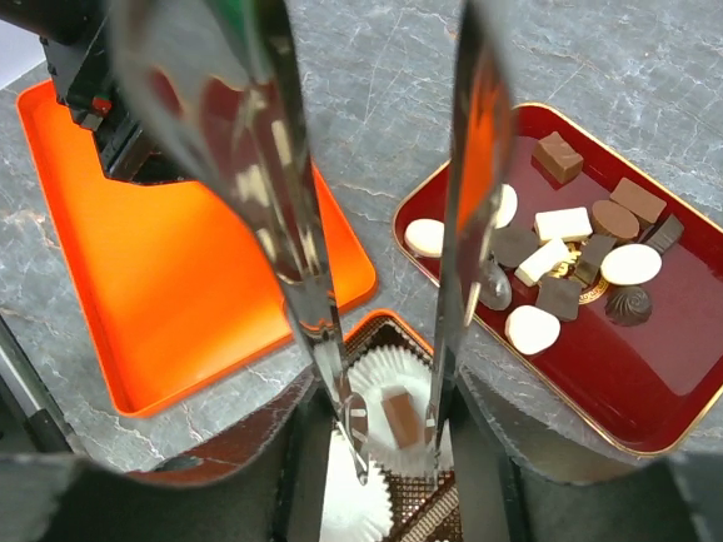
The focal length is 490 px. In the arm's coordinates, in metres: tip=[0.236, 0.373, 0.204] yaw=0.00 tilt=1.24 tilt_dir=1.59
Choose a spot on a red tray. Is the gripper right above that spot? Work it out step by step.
Red tray: pixel (642, 382)
Going straight down, the gripper lands at: (411, 436)
Offset right in the image ≈ 0.154 m
Offset up in the image ≈ 0.031 m
Image right, in the arm's axes = (cos(yaw), sin(yaw)) = (cos(0.00), sin(0.00)) = (1.000, 0.000)
Image up, in the arm's axes = (-sin(yaw), cos(yaw)) = (0.000, 1.000)
Move = offset right × image right + offset up × image up = 0.154 × (1.000, 0.000) + 0.031 × (0.000, 1.000) = (0.154, 0.031) m
Goal = tip + move = (0.236, 0.373) + (0.154, 0.031) = (0.390, 0.404) m
Distance to move = √(0.154² + 0.031²) = 0.157 m
Lined up (within 0.02 m)? 0.157 ≥ 0.02, so no
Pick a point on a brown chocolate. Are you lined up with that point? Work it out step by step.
Brown chocolate: pixel (553, 150)
Going straight down, the gripper lands at: (411, 436)
Offset right in the image ≈ 0.113 m
Offset up in the image ≈ 0.204 m
Image right, in the arm's axes = (cos(yaw), sin(yaw)) = (cos(0.00), sin(0.00)) = (1.000, 0.000)
Image up, in the arm's axes = (-sin(yaw), cos(yaw)) = (0.000, 1.000)
Move = offset right × image right + offset up × image up = 0.113 × (1.000, 0.000) + 0.204 × (0.000, 1.000) = (0.113, 0.204) m
Goal = tip + move = (0.236, 0.373) + (0.113, 0.204) = (0.349, 0.577) m
Distance to move = √(0.113² + 0.204²) = 0.233 m
Lined up (within 0.02 m)? 0.233 ≥ 0.02, so no
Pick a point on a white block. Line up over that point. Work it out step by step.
White block: pixel (553, 253)
Going straight down, the gripper lands at: (411, 436)
Offset right in the image ≈ 0.101 m
Offset up in the image ≈ 0.117 m
Image right, in the arm's axes = (cos(yaw), sin(yaw)) = (cos(0.00), sin(0.00)) = (1.000, 0.000)
Image up, in the arm's axes = (-sin(yaw), cos(yaw)) = (0.000, 1.000)
Move = offset right × image right + offset up × image up = 0.101 × (1.000, 0.000) + 0.117 × (0.000, 1.000) = (0.101, 0.117) m
Goal = tip + move = (0.236, 0.373) + (0.101, 0.117) = (0.337, 0.490) m
Distance to move = √(0.101² + 0.117²) = 0.155 m
Lined up to begin with (within 0.02 m)? 0.155 ≥ 0.02, so no
